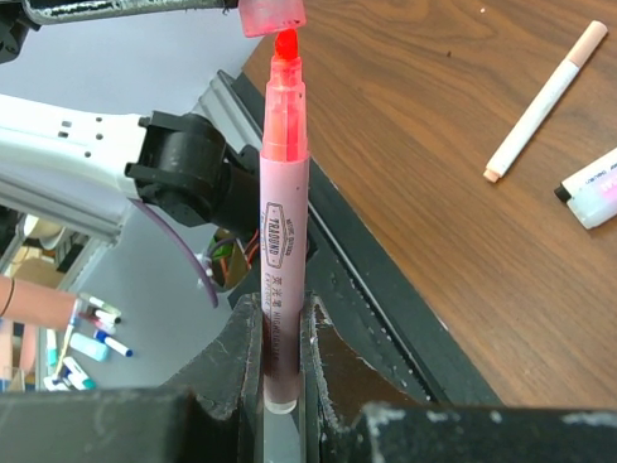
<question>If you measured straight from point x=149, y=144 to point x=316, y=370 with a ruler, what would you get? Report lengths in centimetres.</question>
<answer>37.8</answer>
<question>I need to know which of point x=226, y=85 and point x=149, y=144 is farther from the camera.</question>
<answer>point x=226, y=85</answer>
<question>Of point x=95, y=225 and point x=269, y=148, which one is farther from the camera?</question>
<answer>point x=95, y=225</answer>
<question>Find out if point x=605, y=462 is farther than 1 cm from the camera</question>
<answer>Yes</answer>
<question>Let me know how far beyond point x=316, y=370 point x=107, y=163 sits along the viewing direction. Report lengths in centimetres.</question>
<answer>32.4</answer>
